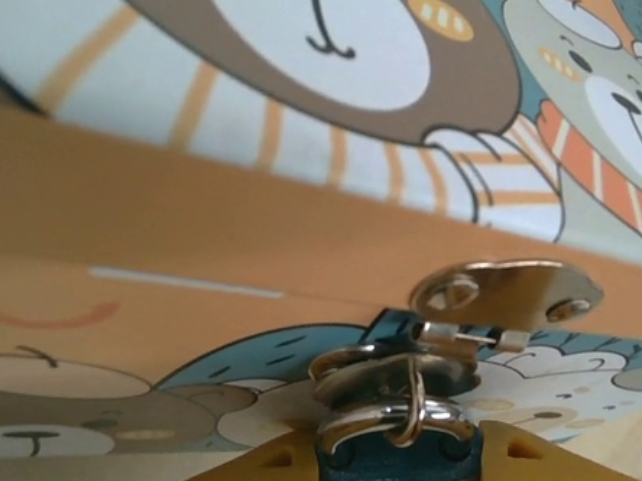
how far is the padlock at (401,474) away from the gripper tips about 1.6 cm
